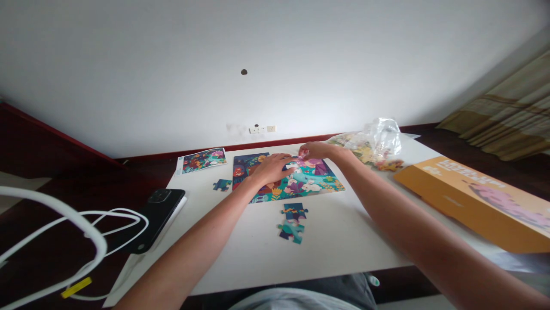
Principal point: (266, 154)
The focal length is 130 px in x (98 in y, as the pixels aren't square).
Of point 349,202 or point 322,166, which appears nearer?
point 349,202

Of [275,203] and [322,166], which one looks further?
[322,166]

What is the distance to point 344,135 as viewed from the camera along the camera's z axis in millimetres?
514

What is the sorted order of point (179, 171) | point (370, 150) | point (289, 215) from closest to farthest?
1. point (289, 215)
2. point (370, 150)
3. point (179, 171)

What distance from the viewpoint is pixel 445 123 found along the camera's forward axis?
5.264 ft

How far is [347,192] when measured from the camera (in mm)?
354

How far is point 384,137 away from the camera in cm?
42.4

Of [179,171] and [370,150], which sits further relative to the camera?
[179,171]

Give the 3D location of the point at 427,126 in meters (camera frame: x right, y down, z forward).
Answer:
(1.834, -0.421, 1.519)

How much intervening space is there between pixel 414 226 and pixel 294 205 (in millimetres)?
210

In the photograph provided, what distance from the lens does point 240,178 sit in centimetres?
42.3

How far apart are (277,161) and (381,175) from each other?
1.008 feet

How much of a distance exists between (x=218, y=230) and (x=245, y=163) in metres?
0.261

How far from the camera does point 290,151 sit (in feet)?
1.673

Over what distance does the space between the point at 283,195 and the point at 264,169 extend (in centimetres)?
10.3

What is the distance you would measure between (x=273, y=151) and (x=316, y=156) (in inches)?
7.54

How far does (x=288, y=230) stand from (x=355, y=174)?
0.217 m

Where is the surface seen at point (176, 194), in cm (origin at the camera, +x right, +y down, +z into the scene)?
(-24.1, 14.0, 35.2)

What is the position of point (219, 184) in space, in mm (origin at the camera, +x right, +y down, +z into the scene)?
(-147, 123, 408)

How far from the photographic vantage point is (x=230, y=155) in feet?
1.686

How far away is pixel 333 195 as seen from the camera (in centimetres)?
35.2

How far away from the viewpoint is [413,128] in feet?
4.822

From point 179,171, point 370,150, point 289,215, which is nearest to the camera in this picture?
point 289,215
